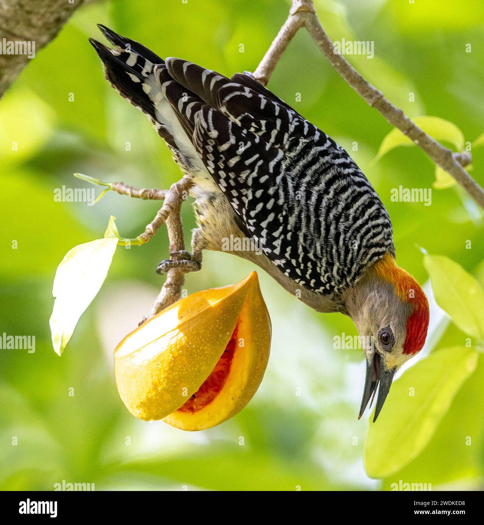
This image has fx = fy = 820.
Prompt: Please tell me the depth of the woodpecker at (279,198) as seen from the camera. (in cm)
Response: Its depth is about 30.4 cm.

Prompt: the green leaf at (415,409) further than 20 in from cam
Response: No

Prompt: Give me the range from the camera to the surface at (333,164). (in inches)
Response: Estimated at 12.0 in.

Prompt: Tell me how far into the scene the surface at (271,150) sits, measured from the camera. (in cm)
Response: The camera is 30.1 cm from the surface at (271,150).

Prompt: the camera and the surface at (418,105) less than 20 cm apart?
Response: No

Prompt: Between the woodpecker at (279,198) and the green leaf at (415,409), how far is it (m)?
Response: Somewhere around 0.090 m.

